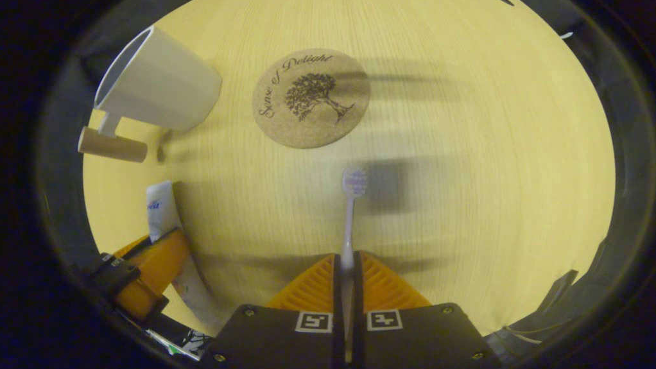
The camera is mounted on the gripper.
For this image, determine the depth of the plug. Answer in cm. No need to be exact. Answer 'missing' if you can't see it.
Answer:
missing
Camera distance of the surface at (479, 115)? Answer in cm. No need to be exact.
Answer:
~12 centimetres
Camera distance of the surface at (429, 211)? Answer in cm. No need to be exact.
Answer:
~13 centimetres
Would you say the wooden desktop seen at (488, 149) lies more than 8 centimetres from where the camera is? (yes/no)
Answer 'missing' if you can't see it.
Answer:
yes
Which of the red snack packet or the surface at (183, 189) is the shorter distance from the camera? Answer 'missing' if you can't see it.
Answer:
missing
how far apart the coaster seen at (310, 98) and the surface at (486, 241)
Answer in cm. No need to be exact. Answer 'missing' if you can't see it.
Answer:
~19 centimetres
